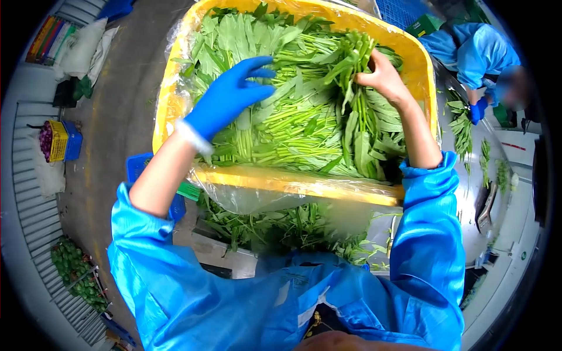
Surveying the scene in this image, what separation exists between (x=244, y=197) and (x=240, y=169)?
0.062m

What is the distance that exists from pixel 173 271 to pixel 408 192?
1.362 ft

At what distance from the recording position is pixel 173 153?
0.201m

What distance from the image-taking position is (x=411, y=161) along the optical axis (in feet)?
0.848

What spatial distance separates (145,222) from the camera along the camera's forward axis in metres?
0.208

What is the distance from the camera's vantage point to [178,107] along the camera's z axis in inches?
11.06

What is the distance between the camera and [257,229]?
566 millimetres

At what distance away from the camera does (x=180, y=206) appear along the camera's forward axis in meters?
1.390

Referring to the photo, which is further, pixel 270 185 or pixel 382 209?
pixel 382 209

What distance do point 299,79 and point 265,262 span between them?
529mm

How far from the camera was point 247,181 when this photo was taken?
11.86 inches

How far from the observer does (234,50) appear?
1.050 feet

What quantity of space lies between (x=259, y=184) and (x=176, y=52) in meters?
0.323

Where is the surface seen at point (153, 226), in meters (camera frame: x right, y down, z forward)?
(-0.171, 0.066, 0.215)

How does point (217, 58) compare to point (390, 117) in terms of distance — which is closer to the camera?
point (217, 58)

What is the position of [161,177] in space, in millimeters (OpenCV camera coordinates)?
(-145, -4, 207)

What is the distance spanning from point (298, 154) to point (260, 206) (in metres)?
0.175

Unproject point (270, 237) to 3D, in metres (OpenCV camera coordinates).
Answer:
(0.000, 0.183, 0.561)

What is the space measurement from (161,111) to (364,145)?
42.8cm

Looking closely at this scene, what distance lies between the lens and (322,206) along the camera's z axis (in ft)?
1.631
